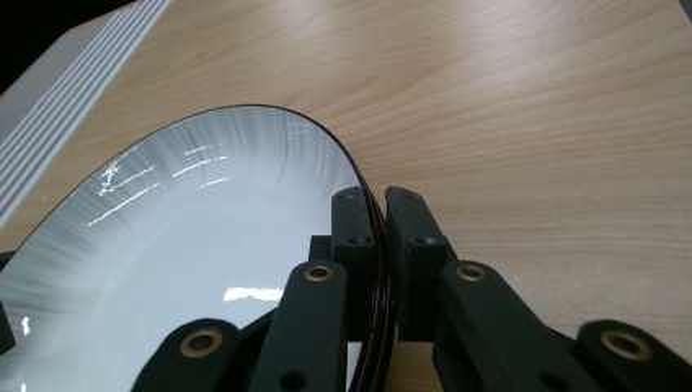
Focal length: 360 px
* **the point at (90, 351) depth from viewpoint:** 16 cm.
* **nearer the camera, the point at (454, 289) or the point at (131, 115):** The point at (454, 289).
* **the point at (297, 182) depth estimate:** 17 cm.
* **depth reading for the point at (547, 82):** 17 cm.
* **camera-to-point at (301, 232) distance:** 16 cm.
